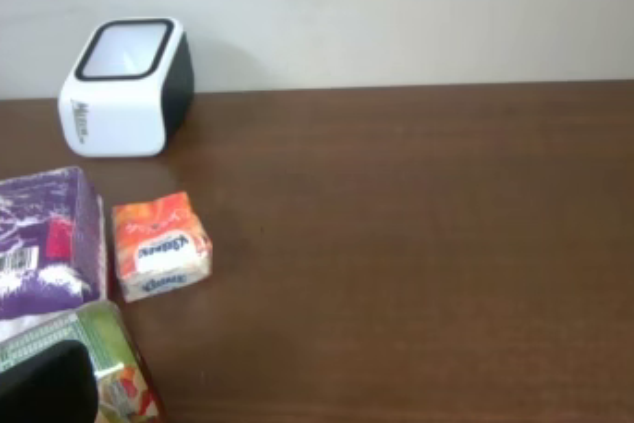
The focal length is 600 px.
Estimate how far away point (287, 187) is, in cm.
46.8
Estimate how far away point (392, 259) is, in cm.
38.5
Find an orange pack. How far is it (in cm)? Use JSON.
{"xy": [161, 239], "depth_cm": 37.1}
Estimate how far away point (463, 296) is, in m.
0.352
